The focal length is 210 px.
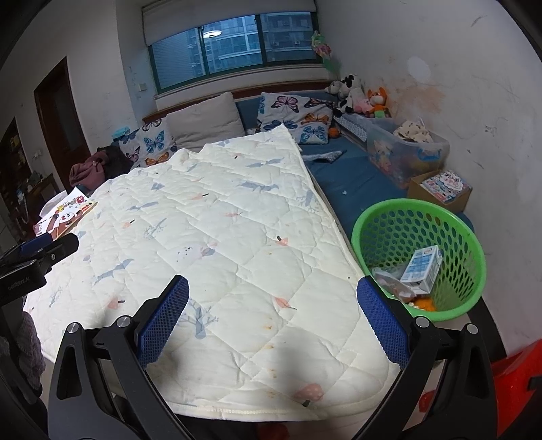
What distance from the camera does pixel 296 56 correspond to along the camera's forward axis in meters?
1.922

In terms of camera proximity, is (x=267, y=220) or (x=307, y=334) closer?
(x=307, y=334)

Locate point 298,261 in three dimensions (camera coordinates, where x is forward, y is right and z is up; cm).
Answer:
(26.0, 3.3, -5.4)

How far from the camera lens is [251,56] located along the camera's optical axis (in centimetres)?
189.7

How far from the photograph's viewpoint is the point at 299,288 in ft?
0.754

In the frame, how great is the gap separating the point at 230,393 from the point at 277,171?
41.2 cm

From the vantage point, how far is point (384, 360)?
14.5 cm

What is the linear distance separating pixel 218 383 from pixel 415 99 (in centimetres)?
136.8

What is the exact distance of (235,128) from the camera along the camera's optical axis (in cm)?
152.1

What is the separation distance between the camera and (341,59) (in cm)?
150.2

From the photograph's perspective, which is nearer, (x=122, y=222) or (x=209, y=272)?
(x=209, y=272)

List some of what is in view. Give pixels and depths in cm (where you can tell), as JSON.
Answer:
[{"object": "white-and-blue carton", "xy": [422, 268], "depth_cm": 32.7}, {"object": "green perforated basket", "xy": [454, 216]}, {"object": "cardboard box", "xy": [440, 189], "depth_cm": 68.1}, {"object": "clear storage bin", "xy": [402, 152]}]

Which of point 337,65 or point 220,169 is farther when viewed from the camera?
point 337,65

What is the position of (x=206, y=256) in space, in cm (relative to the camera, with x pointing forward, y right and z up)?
(28.6, -9.6, -5.4)

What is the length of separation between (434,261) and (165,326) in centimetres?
45.4

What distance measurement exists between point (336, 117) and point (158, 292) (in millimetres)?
1683

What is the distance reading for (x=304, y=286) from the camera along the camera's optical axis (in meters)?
0.230

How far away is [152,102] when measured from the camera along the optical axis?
188.6cm
